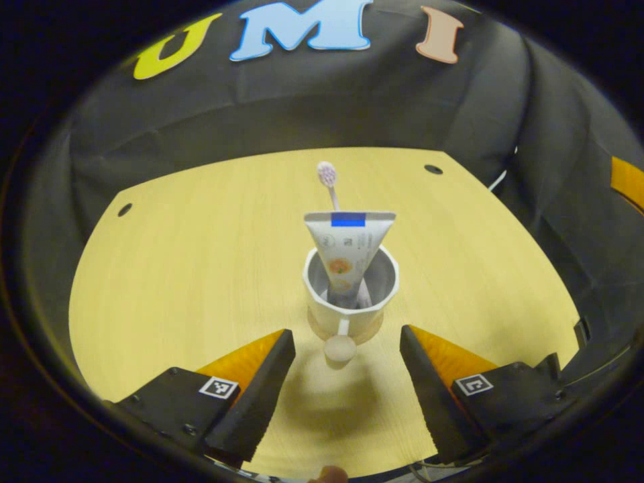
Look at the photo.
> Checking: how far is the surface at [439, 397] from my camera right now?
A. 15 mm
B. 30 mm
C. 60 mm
C
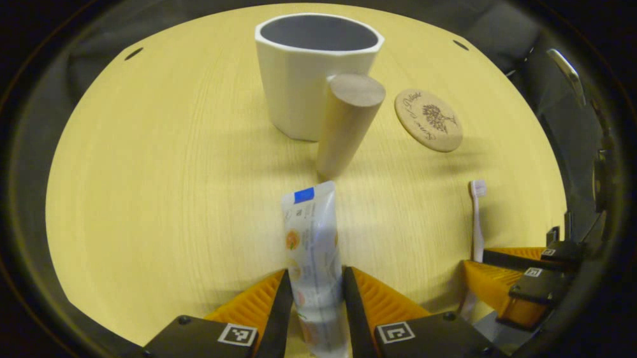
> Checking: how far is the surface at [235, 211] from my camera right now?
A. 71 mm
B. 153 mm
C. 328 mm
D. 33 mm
B
